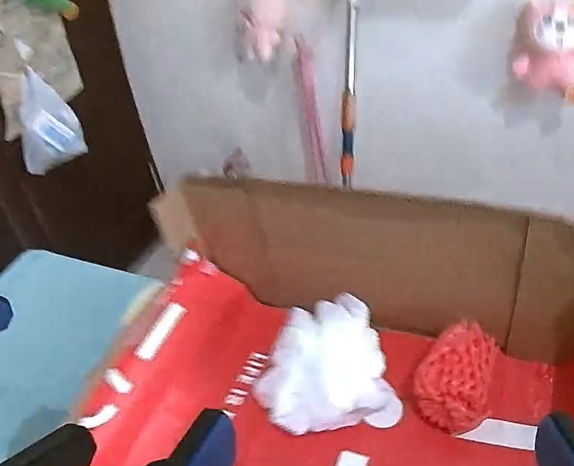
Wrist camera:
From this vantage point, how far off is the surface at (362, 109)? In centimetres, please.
126.2cm
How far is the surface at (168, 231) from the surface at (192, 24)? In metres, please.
1.197m
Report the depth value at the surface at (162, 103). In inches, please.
64.2in
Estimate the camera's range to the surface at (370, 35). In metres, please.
1.117m
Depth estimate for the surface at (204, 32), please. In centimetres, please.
135.7cm
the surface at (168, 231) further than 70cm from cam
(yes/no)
no
